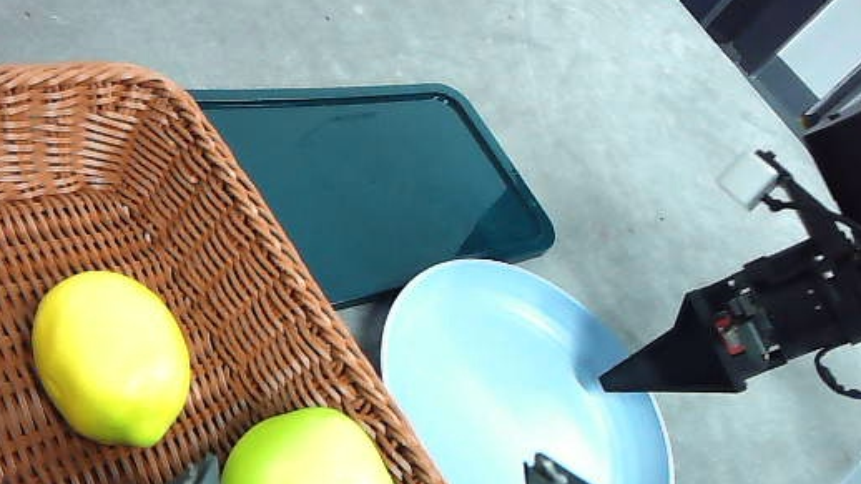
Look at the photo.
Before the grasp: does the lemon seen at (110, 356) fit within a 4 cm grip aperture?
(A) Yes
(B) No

(B)

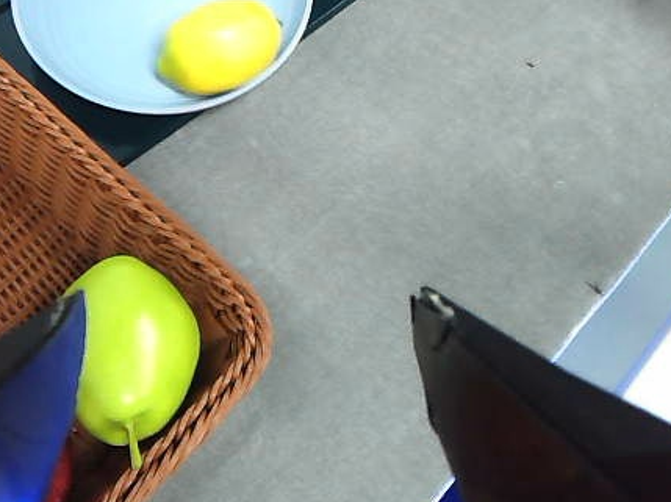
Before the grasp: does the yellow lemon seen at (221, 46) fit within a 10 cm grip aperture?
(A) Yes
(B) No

(A)

